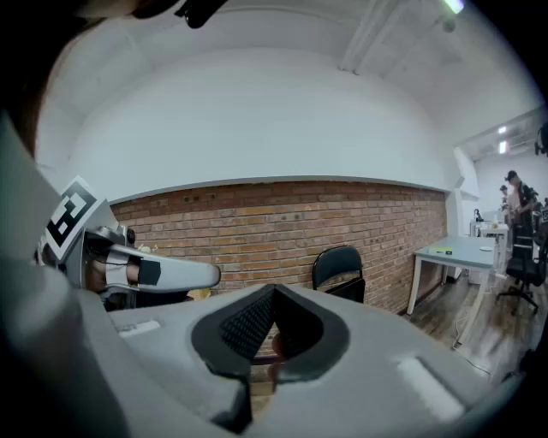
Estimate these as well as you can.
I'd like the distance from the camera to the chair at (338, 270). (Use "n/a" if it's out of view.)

Around 767 mm.

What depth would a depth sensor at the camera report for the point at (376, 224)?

Around 892 mm.

